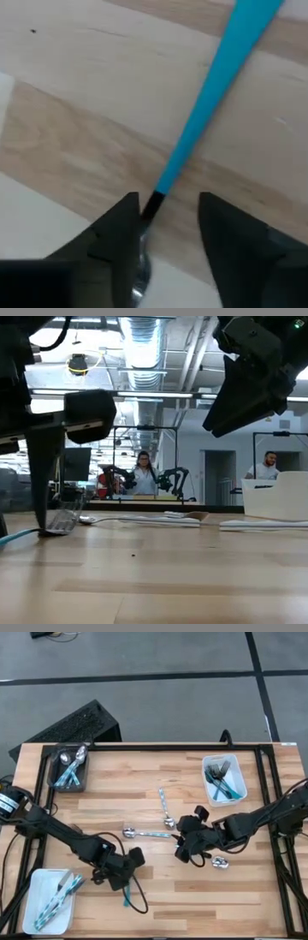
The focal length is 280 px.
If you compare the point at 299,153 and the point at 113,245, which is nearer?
the point at 113,245

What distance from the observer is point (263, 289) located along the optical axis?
62mm

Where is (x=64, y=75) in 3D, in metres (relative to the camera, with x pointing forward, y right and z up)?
(0.104, -0.034, 0.030)

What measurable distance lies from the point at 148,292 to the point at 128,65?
0.085 m

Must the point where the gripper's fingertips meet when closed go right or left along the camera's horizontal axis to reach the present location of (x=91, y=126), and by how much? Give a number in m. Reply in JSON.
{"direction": "left", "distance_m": 0.030}

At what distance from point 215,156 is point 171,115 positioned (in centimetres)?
2.0

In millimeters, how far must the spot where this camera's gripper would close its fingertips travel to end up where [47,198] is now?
51

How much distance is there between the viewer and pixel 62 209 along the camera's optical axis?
112 millimetres

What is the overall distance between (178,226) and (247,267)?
0.034 m

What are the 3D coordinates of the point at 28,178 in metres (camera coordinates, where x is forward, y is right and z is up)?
(0.114, -0.053, -0.010)

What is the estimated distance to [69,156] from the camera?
10.8cm

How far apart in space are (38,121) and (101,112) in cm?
2.8

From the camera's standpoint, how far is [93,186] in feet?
0.349

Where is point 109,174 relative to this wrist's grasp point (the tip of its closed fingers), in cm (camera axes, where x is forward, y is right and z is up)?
(-0.6, -2.3, 1.3)

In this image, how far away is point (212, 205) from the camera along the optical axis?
3.65 inches

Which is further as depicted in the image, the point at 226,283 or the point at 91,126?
the point at 91,126

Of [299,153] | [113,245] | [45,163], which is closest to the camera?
[113,245]

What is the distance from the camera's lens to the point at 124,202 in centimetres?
9.5

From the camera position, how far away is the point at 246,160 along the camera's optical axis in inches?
3.56

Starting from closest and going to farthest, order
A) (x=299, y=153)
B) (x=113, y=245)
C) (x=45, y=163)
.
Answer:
(x=113, y=245) < (x=299, y=153) < (x=45, y=163)

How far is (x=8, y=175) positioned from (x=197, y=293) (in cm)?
9.0

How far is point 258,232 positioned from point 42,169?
8.4 cm

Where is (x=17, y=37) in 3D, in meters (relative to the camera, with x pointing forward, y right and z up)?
(0.107, -0.054, 0.046)

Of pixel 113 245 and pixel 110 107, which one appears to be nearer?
pixel 113 245

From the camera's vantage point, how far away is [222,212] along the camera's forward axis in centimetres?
8.6

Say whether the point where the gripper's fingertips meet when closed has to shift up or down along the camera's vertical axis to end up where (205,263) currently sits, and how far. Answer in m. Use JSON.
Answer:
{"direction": "down", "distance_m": 0.019}

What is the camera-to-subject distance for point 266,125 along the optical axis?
8.7 cm
